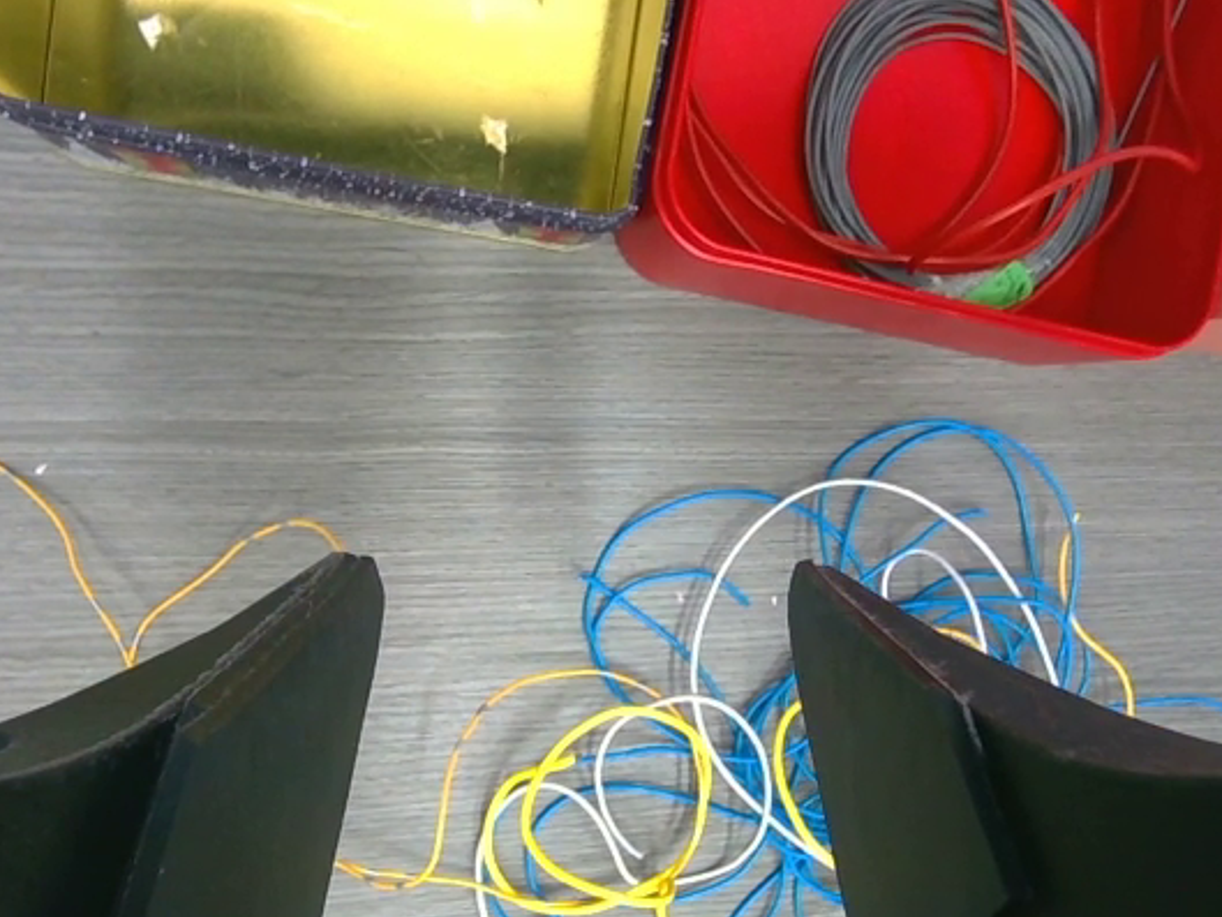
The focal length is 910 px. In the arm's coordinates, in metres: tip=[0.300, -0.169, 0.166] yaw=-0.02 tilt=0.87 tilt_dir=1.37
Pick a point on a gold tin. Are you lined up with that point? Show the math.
Gold tin: pixel (474, 51)
Going straight down, the gripper lands at: (488, 516)
Gap right in the picture ≈ -0.005 m
Gap up in the picture ≈ 0.145 m
Picture right, in the arm's axes = (cos(yaw), sin(yaw)) = (cos(-0.02), sin(-0.02)) = (1.000, -0.020)
Picture up, in the arm's axes = (-sin(yaw), cos(yaw)) = (0.020, 1.000)
Move = gap right × picture right + gap up × picture up = -0.005 × (1.000, -0.020) + 0.145 × (0.020, 1.000) = (-0.002, 0.145) m
Target = tip + move = (0.300, -0.169) + (-0.002, 0.145) = (0.298, -0.024) m
Distance to move = √((-0.002)² + 0.145²) = 0.145 m
Lined up (within 0.02 m)? 0.145 ≥ 0.02, so no
